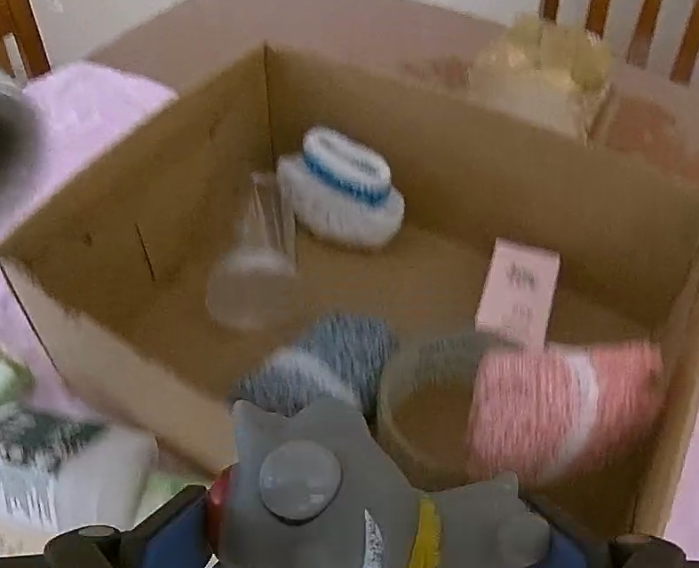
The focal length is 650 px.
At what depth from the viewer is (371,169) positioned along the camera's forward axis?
373 mm

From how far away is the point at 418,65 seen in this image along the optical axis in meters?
0.576

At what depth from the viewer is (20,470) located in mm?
245

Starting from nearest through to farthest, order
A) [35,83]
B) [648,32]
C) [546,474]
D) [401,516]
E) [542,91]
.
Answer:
[401,516]
[546,474]
[542,91]
[35,83]
[648,32]

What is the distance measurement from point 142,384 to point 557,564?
0.185 metres

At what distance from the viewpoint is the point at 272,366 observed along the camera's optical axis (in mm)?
310

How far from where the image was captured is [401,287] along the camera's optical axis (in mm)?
390

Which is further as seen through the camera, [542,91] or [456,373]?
[542,91]

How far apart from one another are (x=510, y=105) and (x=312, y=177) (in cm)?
18.4

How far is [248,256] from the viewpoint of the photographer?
40.6 cm

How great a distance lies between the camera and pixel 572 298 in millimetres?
383

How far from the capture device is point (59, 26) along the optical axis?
1752 mm

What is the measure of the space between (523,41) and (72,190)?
0.359 meters

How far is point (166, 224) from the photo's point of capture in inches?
14.62

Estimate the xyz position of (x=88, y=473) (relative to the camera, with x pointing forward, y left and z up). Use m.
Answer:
(0.246, 0.107, -0.075)

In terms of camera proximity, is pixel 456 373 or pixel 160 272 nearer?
pixel 456 373

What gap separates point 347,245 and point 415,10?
1.232 feet

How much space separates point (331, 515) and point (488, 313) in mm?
246

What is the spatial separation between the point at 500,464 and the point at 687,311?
14.0 centimetres

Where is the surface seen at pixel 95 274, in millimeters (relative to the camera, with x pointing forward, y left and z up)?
(331, 134, 7)

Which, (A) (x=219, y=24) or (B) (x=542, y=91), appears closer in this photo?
(B) (x=542, y=91)

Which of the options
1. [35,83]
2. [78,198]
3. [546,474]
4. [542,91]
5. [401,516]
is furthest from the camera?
[35,83]

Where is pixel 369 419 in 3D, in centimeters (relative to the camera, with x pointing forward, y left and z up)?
(30.5, -0.9, -6.3)
